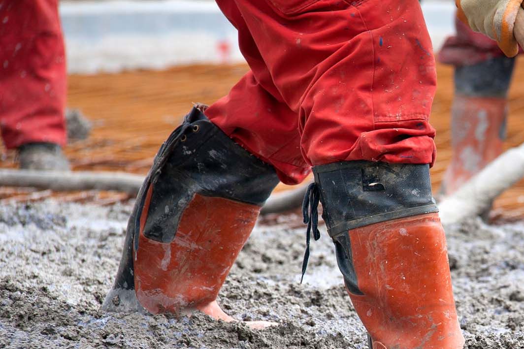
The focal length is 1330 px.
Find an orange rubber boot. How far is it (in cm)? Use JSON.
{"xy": [189, 223], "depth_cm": 202.1}
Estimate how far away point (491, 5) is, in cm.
188.1
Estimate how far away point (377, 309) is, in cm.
180.7
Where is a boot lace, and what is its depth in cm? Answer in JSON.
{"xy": [310, 222], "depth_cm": 186.4}
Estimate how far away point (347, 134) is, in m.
1.710
